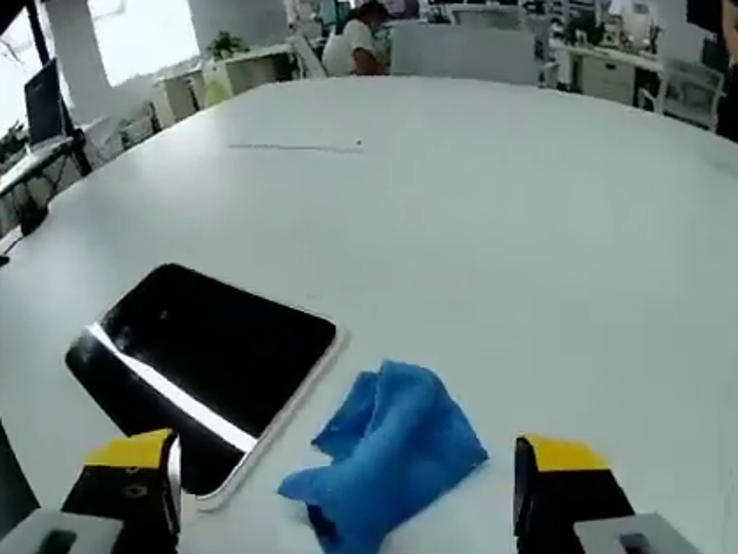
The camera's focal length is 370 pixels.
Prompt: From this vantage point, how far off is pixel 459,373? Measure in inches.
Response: 9.1

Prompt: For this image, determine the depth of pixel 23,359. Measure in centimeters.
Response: 25.7

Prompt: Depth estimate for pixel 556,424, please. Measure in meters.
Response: 0.195

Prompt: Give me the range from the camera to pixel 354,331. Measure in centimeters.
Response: 27.0

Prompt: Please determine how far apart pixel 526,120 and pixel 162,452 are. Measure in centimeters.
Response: 76.1

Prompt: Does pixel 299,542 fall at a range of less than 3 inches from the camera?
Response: no

